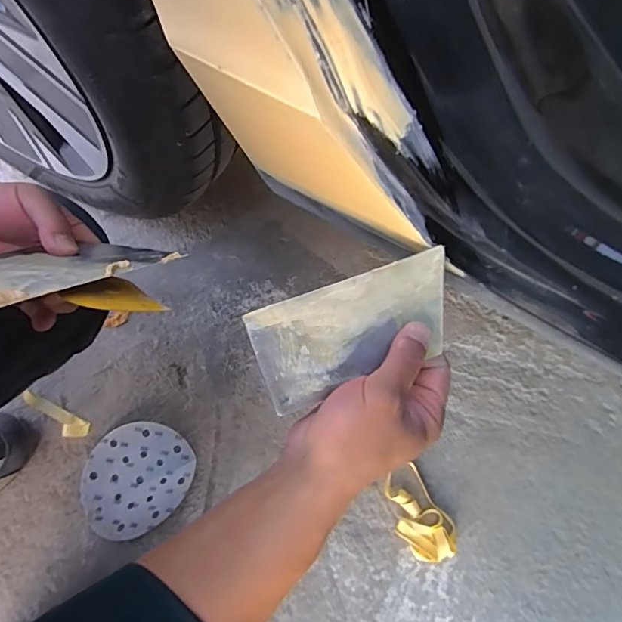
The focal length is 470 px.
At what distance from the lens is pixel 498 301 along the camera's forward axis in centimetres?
35.3

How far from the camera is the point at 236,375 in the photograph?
642 millimetres

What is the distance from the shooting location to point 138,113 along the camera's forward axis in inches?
14.63

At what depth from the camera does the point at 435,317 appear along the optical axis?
1.071ft

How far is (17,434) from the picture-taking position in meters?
0.602

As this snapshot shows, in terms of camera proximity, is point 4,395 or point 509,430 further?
point 509,430

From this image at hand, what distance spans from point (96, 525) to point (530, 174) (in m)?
0.613

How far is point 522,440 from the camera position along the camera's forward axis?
1.998 ft

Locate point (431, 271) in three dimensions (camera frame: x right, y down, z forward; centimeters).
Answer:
(8.4, -2.7, 32.4)

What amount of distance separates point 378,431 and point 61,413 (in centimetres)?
51.8

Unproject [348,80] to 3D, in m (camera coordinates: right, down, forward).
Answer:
(0.019, -0.115, 0.235)

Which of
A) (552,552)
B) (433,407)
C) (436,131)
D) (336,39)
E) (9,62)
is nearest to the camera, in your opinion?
(336,39)

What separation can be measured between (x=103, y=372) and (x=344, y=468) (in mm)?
481

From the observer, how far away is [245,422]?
61.9 centimetres

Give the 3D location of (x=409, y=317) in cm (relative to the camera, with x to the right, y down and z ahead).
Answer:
(6.9, 0.4, 32.4)

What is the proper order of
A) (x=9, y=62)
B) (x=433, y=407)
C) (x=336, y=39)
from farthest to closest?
1. (x=9, y=62)
2. (x=433, y=407)
3. (x=336, y=39)

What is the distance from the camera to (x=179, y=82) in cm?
35.3

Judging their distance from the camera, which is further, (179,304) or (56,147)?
(179,304)

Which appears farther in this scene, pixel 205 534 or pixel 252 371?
pixel 252 371

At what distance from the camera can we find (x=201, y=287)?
2.240ft

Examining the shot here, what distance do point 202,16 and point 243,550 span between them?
0.946 ft

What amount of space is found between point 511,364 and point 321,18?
546mm

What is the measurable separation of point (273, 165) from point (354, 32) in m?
0.141
